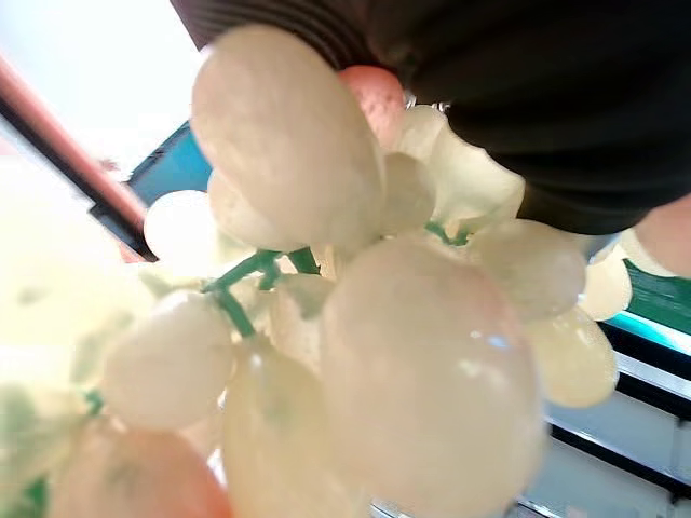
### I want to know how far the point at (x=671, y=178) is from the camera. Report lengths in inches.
2.0

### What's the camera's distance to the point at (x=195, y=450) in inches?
2.8

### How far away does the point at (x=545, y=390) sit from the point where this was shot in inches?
3.3

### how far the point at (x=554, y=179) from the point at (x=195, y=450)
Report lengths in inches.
3.4

